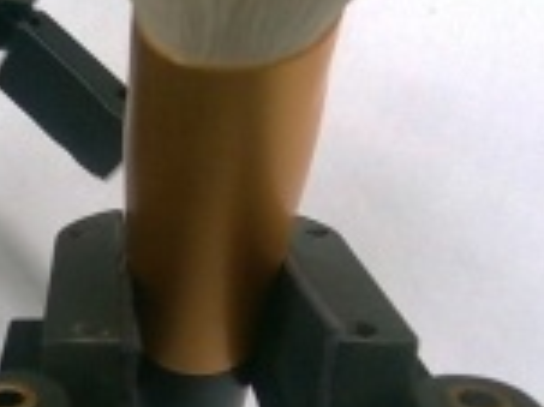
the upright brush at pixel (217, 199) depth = 8.0cm
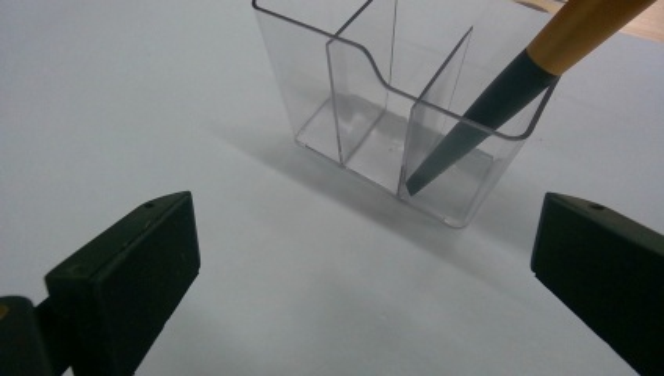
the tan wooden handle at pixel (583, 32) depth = 11.0cm
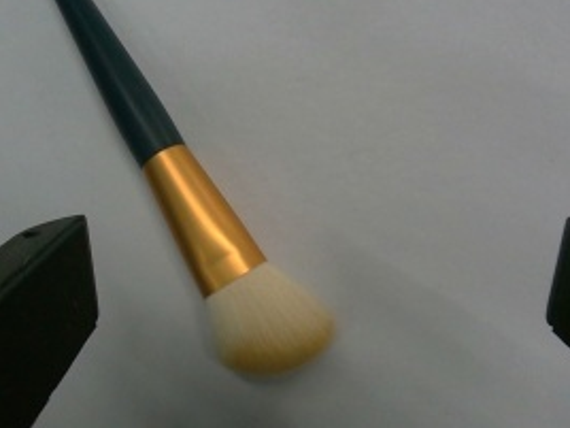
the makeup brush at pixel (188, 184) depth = 14.3cm
